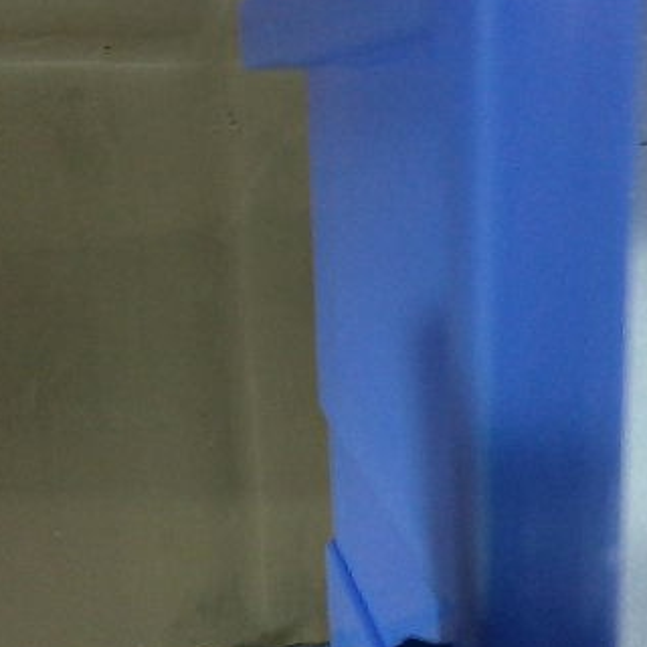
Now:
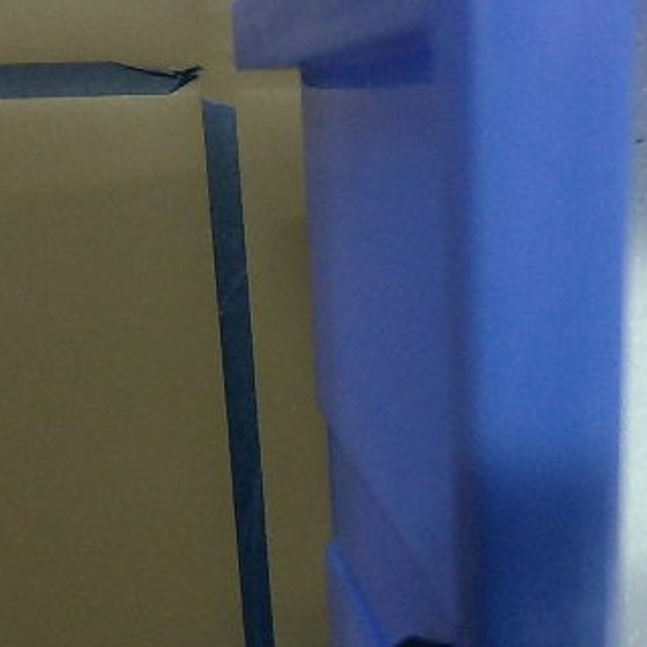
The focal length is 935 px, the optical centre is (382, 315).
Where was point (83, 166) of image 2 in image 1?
out of view
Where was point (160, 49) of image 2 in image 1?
out of view
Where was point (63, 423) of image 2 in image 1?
out of view
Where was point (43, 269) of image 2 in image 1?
out of view
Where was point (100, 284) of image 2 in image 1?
out of view
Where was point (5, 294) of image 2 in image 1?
out of view
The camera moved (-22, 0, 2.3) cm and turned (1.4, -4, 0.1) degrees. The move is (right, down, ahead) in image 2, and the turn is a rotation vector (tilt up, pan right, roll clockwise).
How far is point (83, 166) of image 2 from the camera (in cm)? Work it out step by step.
Match in image 1: out of view, so can't triangulate
Depth ≈ 28.4 cm
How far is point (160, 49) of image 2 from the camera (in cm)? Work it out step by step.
Match in image 1: out of view, so can't triangulate
Depth ≈ 27.8 cm
